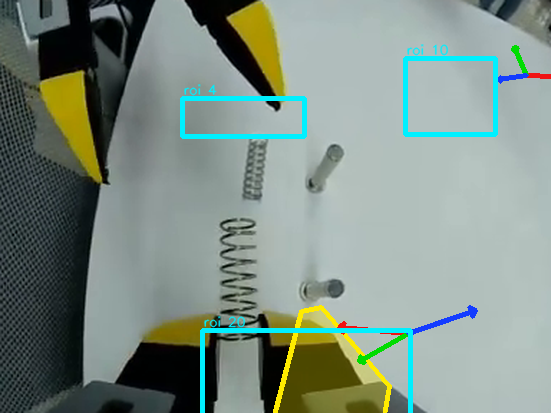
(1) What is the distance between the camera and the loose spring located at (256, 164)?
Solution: 0.25 meters.
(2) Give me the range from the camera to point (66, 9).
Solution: 0.08 meters.
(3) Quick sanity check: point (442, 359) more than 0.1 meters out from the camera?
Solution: Yes.
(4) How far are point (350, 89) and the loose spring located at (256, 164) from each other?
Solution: 0.13 meters.
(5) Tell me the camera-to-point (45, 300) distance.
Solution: 0.19 meters.
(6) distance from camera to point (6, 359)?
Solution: 0.14 meters.
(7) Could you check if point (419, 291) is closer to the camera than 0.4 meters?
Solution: Yes.
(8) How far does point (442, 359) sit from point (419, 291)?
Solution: 0.07 meters.
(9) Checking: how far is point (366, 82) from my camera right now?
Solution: 0.30 meters.
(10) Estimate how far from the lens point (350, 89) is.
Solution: 0.29 meters.
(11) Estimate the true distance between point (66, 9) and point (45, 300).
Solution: 0.23 meters.
